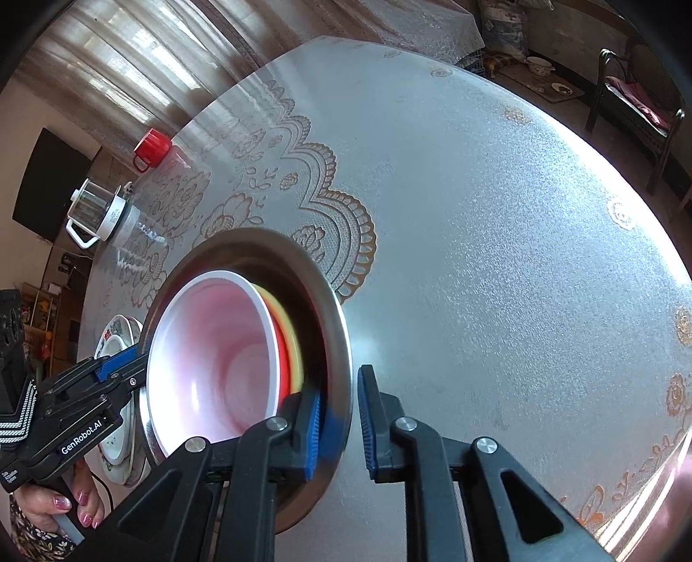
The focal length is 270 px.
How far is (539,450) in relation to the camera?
0.089m

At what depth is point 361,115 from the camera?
0.218 metres

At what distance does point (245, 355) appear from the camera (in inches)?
6.24

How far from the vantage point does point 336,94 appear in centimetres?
25.4

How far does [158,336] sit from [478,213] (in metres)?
0.216

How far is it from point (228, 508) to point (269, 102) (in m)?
0.472

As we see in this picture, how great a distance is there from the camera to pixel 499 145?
14.8 cm

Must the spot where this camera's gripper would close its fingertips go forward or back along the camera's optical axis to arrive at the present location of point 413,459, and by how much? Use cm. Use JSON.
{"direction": "back", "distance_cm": 6.8}

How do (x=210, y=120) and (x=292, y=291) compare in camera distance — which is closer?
(x=292, y=291)

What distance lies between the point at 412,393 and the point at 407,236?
9.2 centimetres

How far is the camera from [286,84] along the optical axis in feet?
1.107

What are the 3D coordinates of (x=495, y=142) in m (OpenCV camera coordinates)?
(0.120, -0.122, 0.150)

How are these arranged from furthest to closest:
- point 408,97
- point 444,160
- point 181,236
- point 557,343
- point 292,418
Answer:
point 181,236, point 408,97, point 444,160, point 557,343, point 292,418

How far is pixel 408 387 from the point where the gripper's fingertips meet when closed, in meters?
0.035

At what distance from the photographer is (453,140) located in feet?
0.543

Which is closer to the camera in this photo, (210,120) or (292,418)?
(292,418)

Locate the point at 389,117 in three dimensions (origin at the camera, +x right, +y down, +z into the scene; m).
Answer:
(0.047, -0.171, 0.201)

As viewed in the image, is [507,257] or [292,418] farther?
[507,257]

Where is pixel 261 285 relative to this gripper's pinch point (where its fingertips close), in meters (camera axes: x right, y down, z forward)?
(-0.041, -0.045, 0.003)

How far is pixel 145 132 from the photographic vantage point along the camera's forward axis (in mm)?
1150

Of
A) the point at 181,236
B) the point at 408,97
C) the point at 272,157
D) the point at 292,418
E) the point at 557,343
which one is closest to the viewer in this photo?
the point at 292,418

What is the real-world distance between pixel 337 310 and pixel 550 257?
0.126m

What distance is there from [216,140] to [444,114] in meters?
0.366

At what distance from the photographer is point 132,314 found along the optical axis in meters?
0.291

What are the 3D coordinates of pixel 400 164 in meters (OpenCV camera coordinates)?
(0.046, -0.103, 0.177)

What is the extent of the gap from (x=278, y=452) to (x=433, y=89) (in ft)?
1.021

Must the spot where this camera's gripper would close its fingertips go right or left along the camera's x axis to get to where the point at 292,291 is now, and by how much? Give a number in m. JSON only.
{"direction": "left", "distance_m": 0.023}
